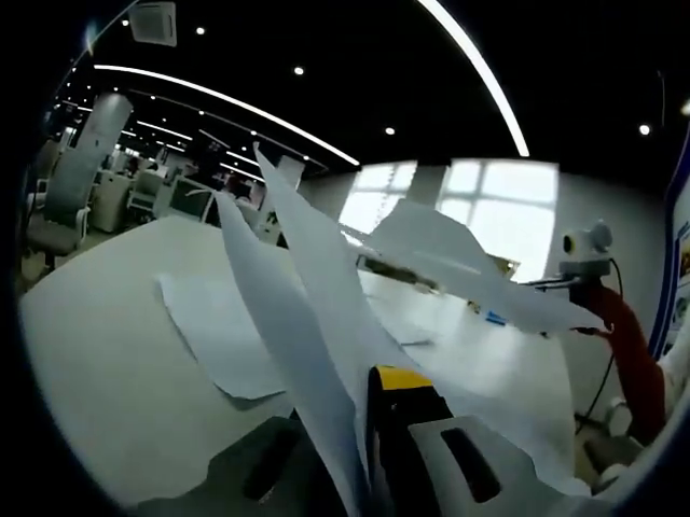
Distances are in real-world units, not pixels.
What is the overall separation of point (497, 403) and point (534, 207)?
278.1 centimetres

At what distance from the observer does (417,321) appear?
53.1 centimetres

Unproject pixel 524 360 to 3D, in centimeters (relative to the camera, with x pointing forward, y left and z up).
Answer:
(42.4, -39.4, -25.2)

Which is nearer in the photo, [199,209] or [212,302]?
[212,302]

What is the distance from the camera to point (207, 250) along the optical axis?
43.1 cm

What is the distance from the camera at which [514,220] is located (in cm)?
230.1

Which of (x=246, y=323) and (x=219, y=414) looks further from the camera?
(x=246, y=323)

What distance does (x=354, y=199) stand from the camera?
15.616 feet

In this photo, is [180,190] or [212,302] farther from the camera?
[180,190]

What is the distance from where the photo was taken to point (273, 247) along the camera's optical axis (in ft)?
3.21

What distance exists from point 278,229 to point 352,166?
2.96m

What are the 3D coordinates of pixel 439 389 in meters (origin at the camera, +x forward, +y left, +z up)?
(0.217, -0.082, -0.147)

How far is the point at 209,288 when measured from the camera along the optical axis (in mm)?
256

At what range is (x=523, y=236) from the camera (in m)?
2.18

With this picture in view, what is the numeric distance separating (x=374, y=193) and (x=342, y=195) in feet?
3.64

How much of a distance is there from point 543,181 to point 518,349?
262.6 cm

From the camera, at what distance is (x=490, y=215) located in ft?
8.40

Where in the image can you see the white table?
(98, 355)
